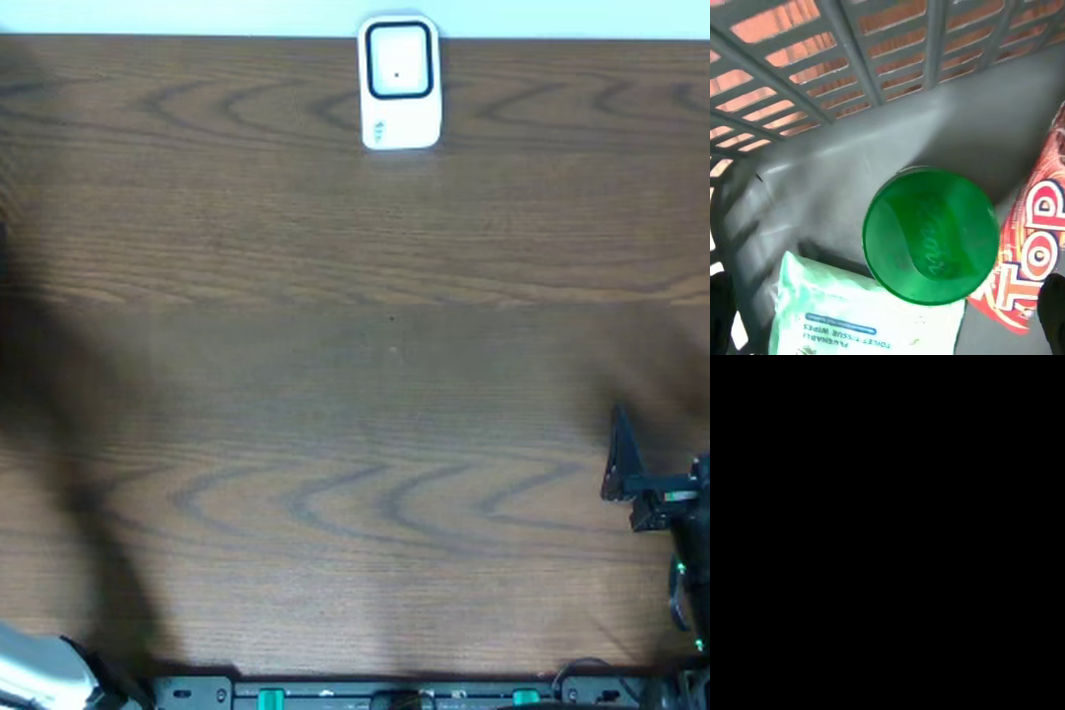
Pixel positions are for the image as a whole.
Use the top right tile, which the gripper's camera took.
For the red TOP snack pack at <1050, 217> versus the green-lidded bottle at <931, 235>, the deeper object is the red TOP snack pack.
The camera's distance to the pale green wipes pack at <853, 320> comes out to 21.8 centimeters.
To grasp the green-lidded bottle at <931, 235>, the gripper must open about 6.4 centimeters.
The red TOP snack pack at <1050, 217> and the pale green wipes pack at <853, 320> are 14.9 centimeters apart.
